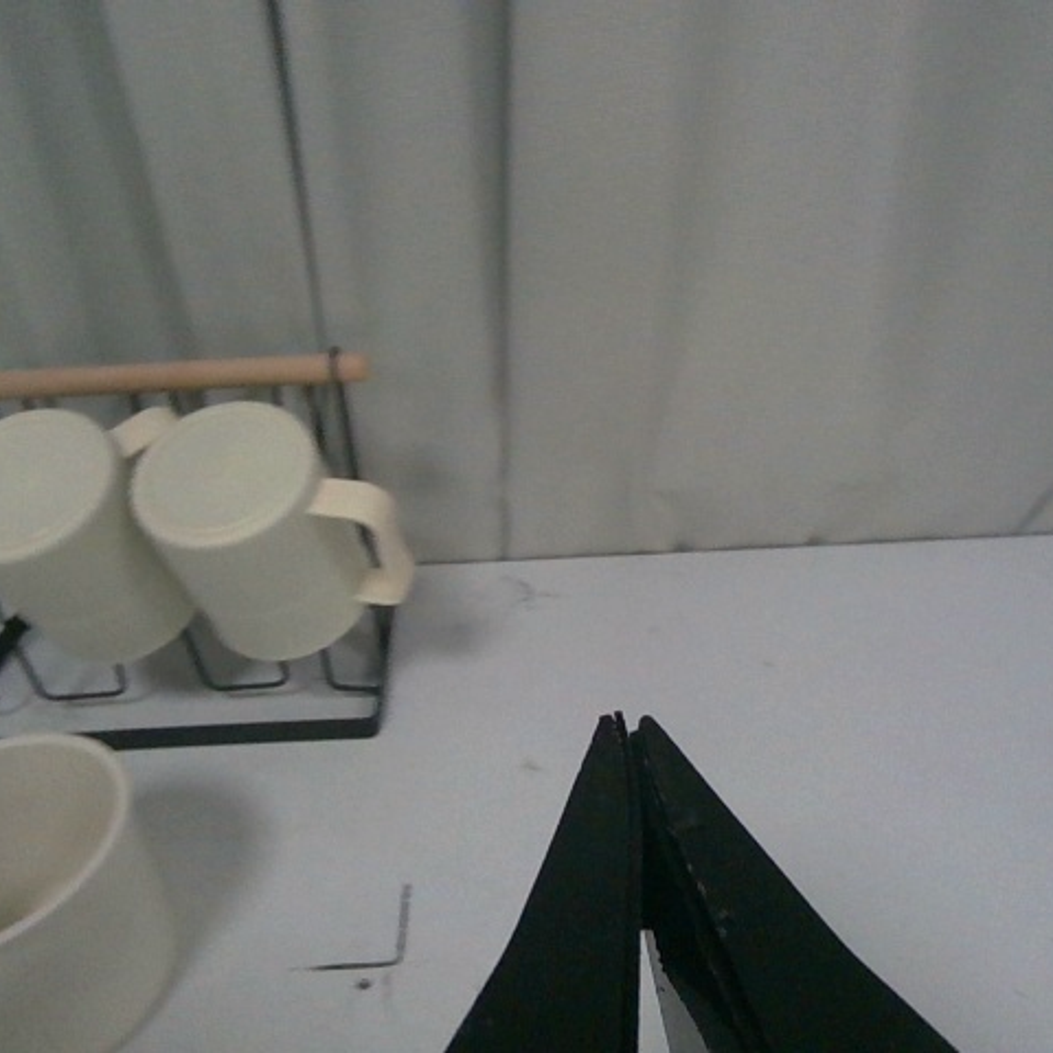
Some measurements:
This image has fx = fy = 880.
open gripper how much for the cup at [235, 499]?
Looks like 7.5 cm.

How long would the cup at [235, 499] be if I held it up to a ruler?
11.8 cm.

